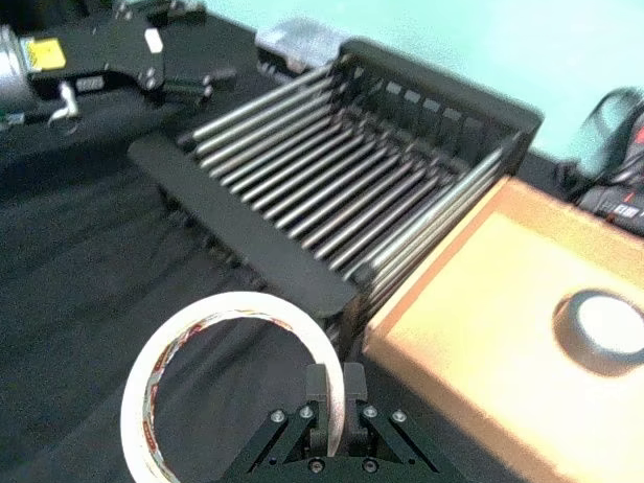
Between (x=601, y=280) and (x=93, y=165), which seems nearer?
(x=601, y=280)

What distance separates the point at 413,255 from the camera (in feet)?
0.950

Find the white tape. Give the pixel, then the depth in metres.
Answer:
(229, 385), 0.284 metres

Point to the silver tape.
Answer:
(602, 329)

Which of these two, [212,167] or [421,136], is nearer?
[212,167]

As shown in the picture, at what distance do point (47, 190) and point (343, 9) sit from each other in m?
0.411

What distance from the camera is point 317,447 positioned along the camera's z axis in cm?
14.7

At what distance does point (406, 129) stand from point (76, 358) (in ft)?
1.200

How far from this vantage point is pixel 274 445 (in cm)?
14.0

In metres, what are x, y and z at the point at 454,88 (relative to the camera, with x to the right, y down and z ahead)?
(0.119, -0.138, 0.373)

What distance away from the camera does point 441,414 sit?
27.2 cm

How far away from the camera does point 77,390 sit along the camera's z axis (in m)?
0.280

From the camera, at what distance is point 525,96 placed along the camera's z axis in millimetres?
433

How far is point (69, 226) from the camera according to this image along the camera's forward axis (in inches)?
15.04

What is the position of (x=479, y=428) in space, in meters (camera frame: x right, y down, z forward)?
(0.097, 0.115, 0.250)

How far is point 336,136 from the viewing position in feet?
1.516

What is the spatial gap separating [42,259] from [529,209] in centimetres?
43.2

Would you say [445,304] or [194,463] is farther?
[445,304]

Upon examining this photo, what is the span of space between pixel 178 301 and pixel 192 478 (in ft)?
0.436
